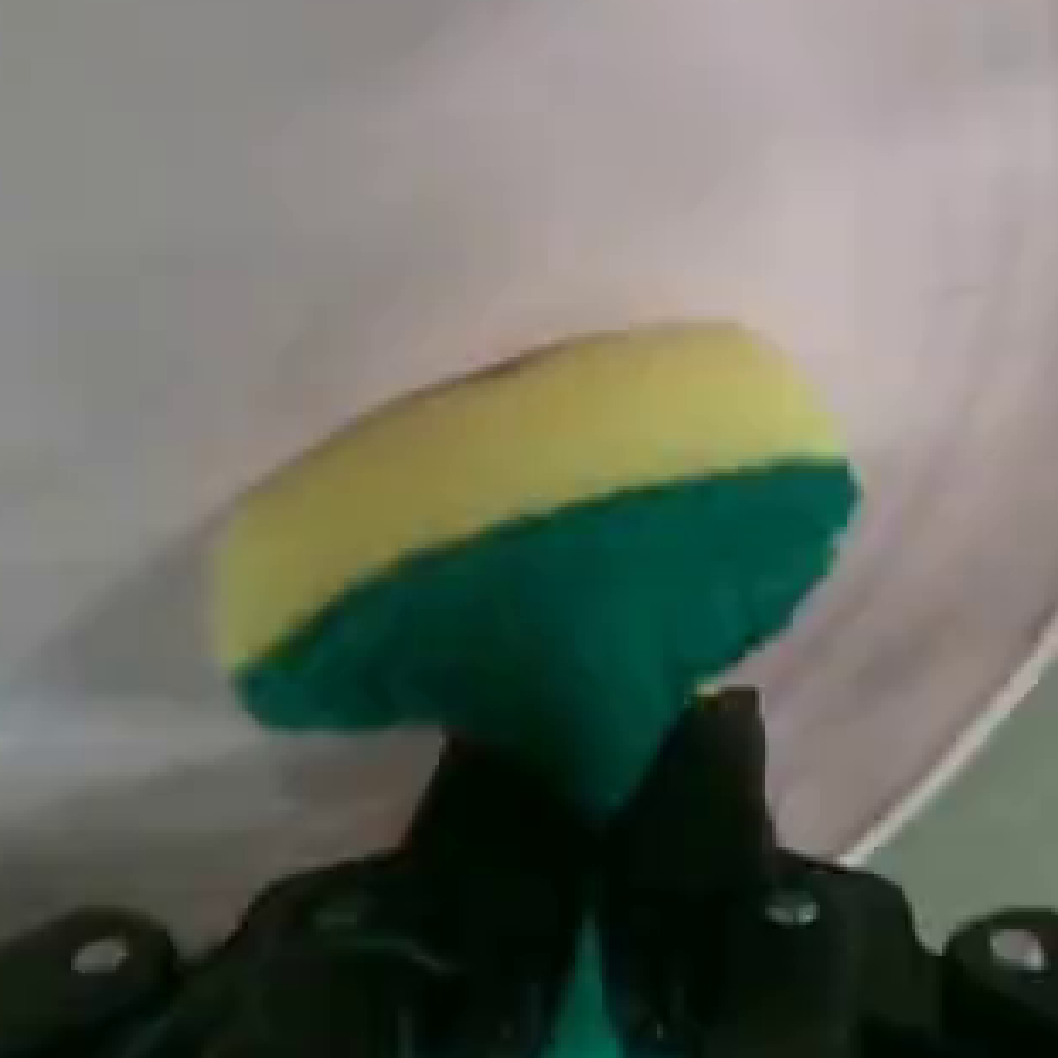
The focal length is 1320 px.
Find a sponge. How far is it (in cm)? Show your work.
Location: (522, 559)
Edge pixels: (316, 727), (815, 394)
Apparent size = sqrt((815 - 316)^2 + (727 - 394)^2) = 600 px
Actual size: about 6.8 cm
Depth = focal length * actual size / apparent size = 1320 * 6.8 / 600 = 15.0 cm
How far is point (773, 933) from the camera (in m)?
0.10
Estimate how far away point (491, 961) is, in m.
0.10
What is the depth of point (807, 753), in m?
0.17
